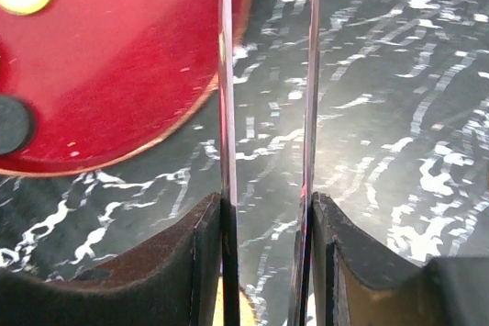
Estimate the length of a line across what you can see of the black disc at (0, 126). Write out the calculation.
Physical size ≈ 4.4 cm
Edge pixels: (0, 95), (0, 154)
Size in pixels = 154 − 95 = 59 px
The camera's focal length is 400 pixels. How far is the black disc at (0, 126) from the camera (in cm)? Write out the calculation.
Depth = focal length × physical size / size in pixels = 400 × 4.4 / 59 = 29.8 cm
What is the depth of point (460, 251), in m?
0.330
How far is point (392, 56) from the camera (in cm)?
33.0
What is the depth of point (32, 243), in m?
0.308
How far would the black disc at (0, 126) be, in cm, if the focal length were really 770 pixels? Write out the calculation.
Depth = focal length × physical size / size in pixels = 770 × 4.4 / 59 = 57.4 cm
